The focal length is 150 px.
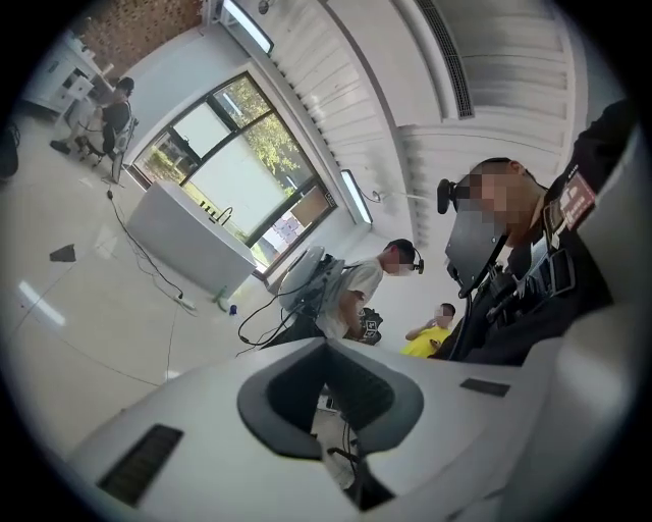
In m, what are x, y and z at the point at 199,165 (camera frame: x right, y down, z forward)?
(-3.367, -2.400, 2.907)

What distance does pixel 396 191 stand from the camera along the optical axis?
12.215 feet

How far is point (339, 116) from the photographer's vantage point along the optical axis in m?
2.906

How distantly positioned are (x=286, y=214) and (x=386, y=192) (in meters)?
3.268

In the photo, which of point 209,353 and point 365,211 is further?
point 365,211

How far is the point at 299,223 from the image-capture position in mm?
5434

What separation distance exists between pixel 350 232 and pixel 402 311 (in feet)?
12.111

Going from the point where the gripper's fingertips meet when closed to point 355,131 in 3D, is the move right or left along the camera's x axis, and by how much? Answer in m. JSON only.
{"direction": "right", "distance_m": 0.617}

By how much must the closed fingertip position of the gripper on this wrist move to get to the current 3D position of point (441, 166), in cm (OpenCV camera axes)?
(215.4, -180.6, 217.7)

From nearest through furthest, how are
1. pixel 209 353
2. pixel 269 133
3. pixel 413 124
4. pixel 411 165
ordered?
pixel 209 353 < pixel 413 124 < pixel 411 165 < pixel 269 133

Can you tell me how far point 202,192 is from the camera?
3.279m

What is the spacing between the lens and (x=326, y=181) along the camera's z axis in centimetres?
509.2

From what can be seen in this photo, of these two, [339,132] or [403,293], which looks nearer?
[339,132]

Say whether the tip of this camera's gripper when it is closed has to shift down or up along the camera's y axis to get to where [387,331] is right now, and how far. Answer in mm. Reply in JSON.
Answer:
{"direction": "down", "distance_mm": 1969}

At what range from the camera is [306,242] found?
567.0cm

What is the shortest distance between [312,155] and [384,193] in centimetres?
254.8

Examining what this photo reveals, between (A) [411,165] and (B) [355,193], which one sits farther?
(B) [355,193]

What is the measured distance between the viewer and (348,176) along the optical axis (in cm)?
354.2

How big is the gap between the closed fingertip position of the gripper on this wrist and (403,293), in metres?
4.740

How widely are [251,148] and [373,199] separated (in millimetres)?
4048

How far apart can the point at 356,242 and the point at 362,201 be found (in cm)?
223.0

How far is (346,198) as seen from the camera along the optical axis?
5.349 metres

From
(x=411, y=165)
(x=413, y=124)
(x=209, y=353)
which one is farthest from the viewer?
(x=411, y=165)

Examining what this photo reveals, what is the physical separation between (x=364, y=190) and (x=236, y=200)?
398.1 centimetres

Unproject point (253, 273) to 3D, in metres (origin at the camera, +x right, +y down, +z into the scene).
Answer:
(-2.698, 0.566, 5.119)

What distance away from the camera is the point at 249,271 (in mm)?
2597

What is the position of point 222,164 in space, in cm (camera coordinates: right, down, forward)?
(-290.2, -255.3, 330.9)
